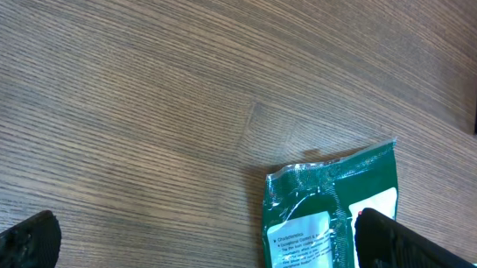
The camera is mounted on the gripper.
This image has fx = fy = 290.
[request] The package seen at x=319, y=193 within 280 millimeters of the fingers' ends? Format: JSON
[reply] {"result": true}
